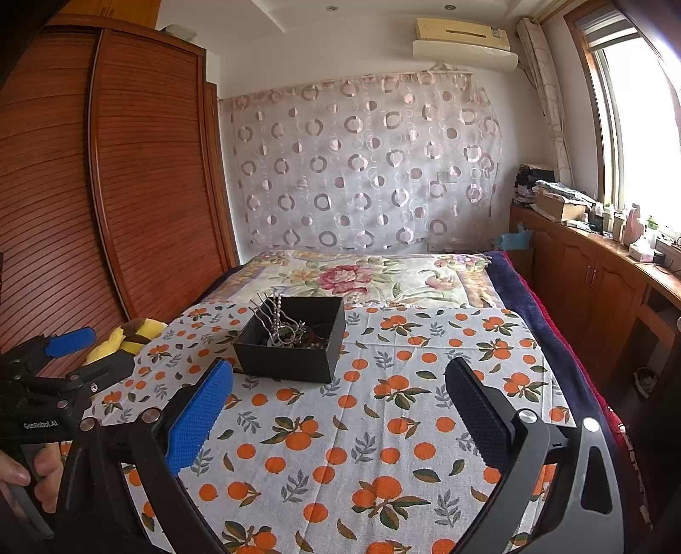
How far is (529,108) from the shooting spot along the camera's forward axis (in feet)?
4.524

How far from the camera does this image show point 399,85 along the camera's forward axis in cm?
157.7

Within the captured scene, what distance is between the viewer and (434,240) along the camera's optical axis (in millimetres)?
2082

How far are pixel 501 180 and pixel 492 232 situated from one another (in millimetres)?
454

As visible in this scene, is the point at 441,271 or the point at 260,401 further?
the point at 441,271

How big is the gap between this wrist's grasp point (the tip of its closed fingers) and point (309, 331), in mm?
257

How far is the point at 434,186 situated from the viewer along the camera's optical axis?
189.6 centimetres

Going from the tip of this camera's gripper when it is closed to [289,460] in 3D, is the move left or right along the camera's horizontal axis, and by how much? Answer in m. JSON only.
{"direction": "left", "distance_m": 0.051}

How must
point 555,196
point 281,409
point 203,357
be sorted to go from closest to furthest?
1. point 281,409
2. point 203,357
3. point 555,196

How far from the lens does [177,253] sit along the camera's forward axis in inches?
40.84

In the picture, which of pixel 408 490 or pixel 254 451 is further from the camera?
pixel 254 451

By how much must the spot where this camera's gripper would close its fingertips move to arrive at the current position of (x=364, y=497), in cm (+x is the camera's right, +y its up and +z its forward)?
(2.1, -14.9, 4.8)

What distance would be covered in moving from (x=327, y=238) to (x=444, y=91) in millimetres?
1640

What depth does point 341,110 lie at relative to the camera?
1757 millimetres

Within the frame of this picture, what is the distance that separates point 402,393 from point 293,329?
7.38 inches

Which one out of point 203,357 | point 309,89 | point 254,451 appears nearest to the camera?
point 254,451

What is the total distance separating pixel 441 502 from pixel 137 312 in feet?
3.556

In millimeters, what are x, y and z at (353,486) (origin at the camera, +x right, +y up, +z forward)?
(13, -181, 189)

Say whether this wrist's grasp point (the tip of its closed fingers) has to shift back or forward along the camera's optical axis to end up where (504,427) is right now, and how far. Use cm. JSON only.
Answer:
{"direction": "back", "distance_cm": 7.0}

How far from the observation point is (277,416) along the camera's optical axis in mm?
273

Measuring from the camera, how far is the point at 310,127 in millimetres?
1854

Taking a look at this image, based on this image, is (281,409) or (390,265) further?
(390,265)

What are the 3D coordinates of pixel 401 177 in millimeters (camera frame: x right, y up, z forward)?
(492, 876, 1922)

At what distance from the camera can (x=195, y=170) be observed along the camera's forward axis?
3.619 feet

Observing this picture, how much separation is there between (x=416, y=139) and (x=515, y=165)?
88.2cm

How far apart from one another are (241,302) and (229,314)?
573 millimetres

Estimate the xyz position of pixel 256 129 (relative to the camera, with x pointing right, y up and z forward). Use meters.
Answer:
(-0.721, 1.383, 1.914)
